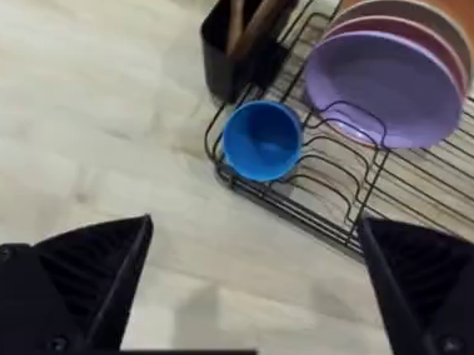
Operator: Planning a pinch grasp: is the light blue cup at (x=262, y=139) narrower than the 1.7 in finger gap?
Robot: No.
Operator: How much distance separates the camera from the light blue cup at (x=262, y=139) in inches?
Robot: Roughly 19.0 in.
